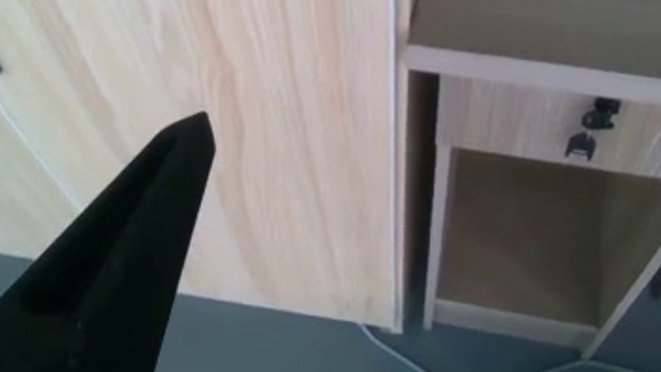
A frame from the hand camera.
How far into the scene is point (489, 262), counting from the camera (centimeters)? about 91.3 cm
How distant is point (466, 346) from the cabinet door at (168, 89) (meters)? about 0.658 m
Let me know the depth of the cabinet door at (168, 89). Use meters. about 0.548 m
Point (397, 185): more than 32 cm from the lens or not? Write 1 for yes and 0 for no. 1
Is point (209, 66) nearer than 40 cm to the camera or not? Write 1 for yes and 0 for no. 0
